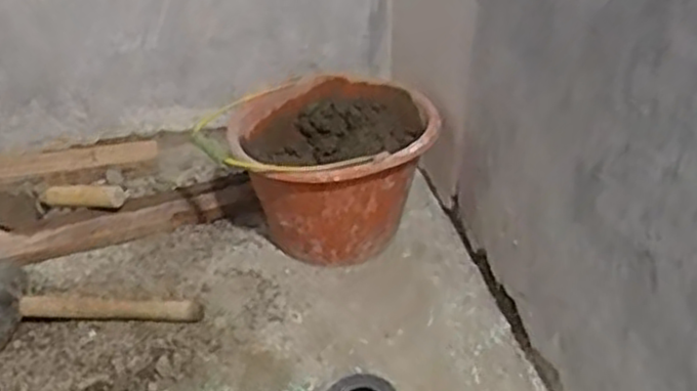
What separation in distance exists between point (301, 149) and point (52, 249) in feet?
1.283

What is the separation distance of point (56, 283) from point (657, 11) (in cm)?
86.0

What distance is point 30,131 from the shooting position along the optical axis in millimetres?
1326

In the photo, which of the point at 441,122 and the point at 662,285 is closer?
the point at 662,285

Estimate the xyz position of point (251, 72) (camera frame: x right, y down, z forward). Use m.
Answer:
(-0.167, -0.213, 1.326)

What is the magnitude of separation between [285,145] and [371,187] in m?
0.206

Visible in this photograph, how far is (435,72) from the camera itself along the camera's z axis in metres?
1.126

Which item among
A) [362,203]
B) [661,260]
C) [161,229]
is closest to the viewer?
[661,260]

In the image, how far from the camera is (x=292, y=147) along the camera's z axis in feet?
3.832

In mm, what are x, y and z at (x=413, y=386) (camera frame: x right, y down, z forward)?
(79, 233, 965)

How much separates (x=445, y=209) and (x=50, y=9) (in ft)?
2.365

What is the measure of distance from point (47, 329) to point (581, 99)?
2.341 ft

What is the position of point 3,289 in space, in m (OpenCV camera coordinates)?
(-0.441, 0.119, 0.985)

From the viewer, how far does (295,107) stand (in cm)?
118.8

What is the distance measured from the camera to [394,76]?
1.264 meters

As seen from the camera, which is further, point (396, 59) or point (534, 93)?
point (396, 59)

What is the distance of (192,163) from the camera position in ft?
4.384

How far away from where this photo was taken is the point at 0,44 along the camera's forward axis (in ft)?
3.971

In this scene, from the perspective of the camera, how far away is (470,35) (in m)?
1.008

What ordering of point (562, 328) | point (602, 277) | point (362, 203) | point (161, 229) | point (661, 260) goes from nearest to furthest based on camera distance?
1. point (661, 260)
2. point (602, 277)
3. point (562, 328)
4. point (362, 203)
5. point (161, 229)

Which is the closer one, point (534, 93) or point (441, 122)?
point (534, 93)

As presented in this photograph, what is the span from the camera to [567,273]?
2.694ft

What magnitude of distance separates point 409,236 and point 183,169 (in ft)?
1.344
